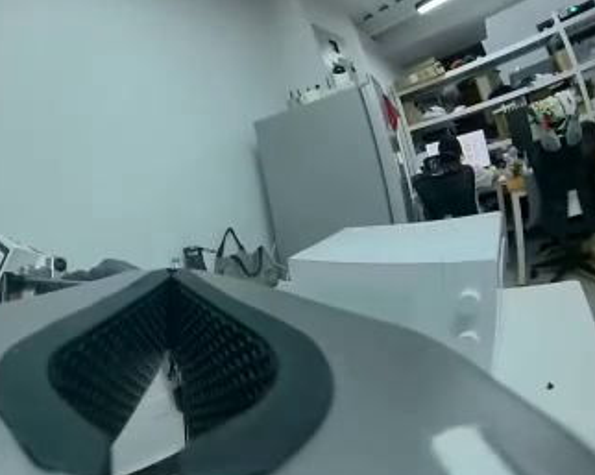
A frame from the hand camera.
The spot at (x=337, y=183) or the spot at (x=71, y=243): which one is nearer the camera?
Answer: spot at (x=71, y=243)
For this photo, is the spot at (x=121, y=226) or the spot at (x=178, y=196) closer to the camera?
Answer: spot at (x=121, y=226)
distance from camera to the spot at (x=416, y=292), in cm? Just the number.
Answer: 59
